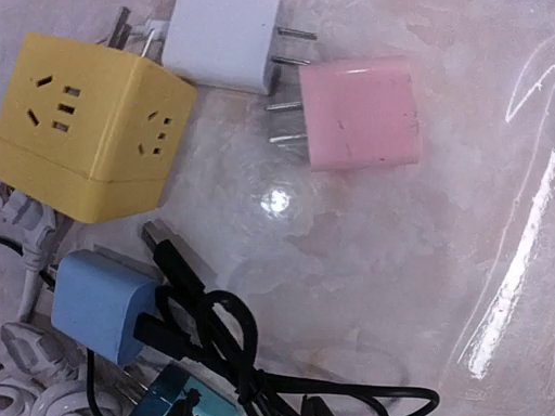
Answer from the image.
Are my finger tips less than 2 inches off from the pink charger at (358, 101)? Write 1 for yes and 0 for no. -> 0
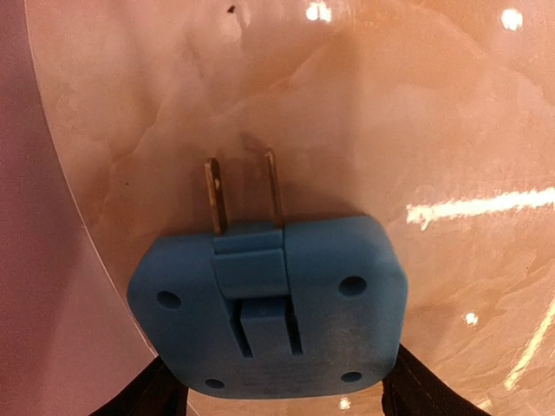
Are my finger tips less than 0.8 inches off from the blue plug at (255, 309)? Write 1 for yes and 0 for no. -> 0
